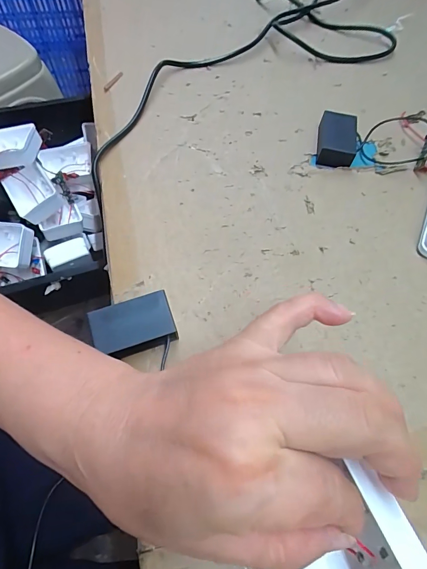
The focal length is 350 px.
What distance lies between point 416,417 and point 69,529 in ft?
1.165

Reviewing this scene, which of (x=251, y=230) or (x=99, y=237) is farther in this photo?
(x=99, y=237)

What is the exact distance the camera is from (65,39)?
55.12 inches

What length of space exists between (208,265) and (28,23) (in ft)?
5.522

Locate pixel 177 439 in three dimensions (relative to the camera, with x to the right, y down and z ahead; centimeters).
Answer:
(-1.2, 5.2, 11.8)

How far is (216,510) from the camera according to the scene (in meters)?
0.105

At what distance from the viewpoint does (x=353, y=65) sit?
36.9 centimetres

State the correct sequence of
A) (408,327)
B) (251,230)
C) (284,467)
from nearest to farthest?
(284,467)
(408,327)
(251,230)

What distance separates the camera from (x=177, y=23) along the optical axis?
467 millimetres

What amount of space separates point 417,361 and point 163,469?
6.97 inches

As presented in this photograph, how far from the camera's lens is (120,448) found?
0.425ft

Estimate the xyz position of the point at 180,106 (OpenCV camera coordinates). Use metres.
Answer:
(-0.030, -0.163, 0.323)

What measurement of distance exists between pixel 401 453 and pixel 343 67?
1.257 ft

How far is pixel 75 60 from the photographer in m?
1.423

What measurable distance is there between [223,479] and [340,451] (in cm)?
4.2

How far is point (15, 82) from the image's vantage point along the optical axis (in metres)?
0.876

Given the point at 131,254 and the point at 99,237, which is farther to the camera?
the point at 99,237

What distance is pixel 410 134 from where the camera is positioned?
32.5 centimetres

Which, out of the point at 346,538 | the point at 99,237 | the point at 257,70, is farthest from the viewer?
the point at 99,237

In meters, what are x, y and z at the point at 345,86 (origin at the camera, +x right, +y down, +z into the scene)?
(0.133, -0.200, 0.354)

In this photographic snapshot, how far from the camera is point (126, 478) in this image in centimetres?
12.3

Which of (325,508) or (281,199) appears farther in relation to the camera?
(281,199)

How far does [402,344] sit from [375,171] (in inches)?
6.00
